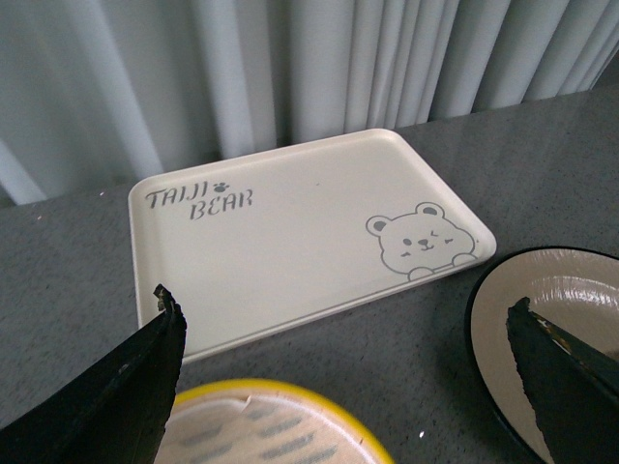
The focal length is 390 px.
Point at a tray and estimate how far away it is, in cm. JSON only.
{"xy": [274, 241], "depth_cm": 45.2}
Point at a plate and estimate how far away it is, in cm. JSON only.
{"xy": [571, 284], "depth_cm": 36.2}
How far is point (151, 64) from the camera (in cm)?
44.4
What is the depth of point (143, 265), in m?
0.420
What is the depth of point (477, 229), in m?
0.451
